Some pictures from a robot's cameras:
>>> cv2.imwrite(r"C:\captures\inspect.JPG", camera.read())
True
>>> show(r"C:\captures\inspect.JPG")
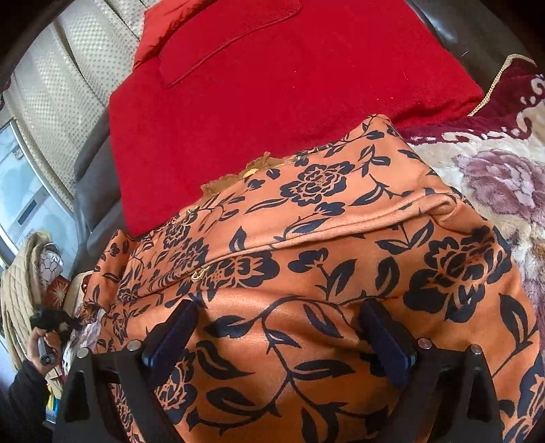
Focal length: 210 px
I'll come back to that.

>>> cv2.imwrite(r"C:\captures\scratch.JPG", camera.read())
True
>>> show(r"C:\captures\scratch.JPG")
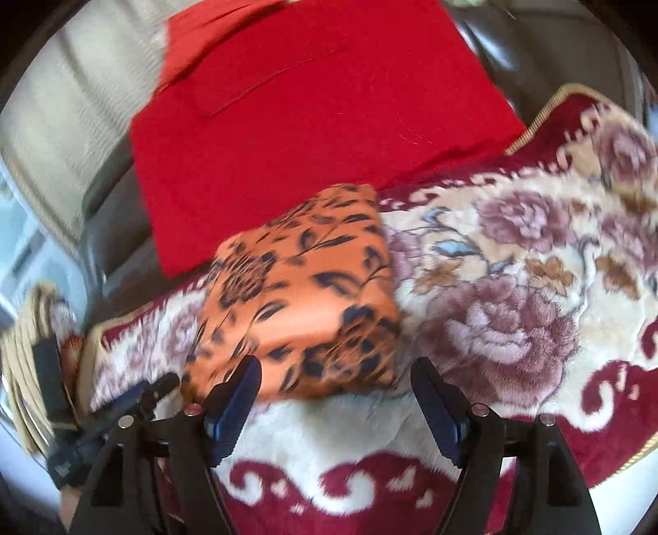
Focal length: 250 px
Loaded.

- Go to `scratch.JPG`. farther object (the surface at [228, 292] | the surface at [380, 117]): The surface at [380, 117].
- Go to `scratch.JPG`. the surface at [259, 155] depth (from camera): 42.7 centimetres.
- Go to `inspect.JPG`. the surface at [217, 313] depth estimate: 11.7 centimetres.
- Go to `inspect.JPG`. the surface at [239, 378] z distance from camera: 9.4 centimetres.
